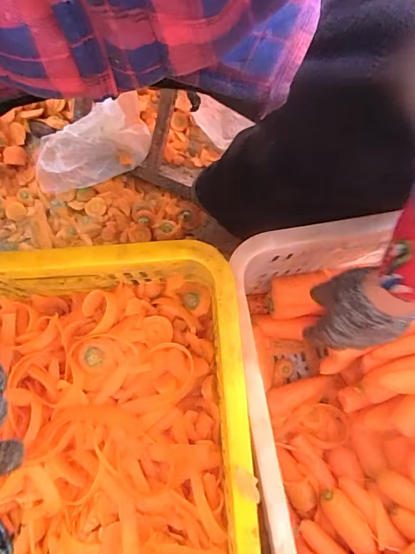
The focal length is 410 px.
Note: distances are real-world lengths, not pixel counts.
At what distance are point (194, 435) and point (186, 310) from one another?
141 millimetres

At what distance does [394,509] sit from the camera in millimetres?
542

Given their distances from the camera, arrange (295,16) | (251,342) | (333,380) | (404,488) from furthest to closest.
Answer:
(333,380)
(404,488)
(251,342)
(295,16)

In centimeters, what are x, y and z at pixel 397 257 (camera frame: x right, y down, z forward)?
(14.1, -1.4, 30.5)

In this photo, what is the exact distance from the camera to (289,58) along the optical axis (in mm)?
287

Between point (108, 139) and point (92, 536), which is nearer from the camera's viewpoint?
point (92, 536)

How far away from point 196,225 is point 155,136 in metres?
0.155

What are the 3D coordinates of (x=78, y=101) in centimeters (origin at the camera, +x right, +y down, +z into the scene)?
(-20.4, -27.7, 65.1)

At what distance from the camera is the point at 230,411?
1.174ft

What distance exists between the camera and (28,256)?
14.64 inches

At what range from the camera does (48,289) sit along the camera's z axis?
480mm

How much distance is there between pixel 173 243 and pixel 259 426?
18.1cm

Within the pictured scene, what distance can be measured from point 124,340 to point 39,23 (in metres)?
0.348

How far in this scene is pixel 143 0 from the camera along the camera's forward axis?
0.591ft

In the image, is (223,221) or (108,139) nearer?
(223,221)

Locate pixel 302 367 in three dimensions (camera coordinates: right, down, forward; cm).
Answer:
(14.9, 14.2, 64.3)

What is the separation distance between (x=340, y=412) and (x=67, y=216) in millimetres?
533

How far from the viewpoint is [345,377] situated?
62.0 cm

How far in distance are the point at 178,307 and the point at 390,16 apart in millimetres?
334

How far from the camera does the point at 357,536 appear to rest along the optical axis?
53.8cm

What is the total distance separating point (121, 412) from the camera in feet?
1.558

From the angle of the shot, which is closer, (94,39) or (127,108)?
(94,39)

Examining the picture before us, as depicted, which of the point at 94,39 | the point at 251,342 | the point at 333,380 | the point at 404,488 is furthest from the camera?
the point at 333,380
